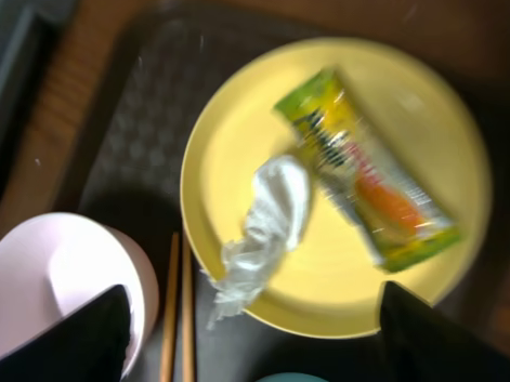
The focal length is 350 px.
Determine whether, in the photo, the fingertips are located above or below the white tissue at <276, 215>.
below
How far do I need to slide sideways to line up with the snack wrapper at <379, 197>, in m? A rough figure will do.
right: 0.08 m
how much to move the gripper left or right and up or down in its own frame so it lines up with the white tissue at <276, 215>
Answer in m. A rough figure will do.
right: 0.02 m and down: 0.04 m
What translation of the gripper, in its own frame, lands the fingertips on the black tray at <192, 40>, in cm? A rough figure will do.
left: 4 cm, up: 6 cm and forward: 21 cm
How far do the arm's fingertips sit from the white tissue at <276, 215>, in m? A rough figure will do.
around 0.13 m
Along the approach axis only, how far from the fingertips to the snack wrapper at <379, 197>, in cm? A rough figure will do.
around 13 cm
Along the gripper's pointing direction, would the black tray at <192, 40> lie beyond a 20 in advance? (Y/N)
N
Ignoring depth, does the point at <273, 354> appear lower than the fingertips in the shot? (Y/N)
Y
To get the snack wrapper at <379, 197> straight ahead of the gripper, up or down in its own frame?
down
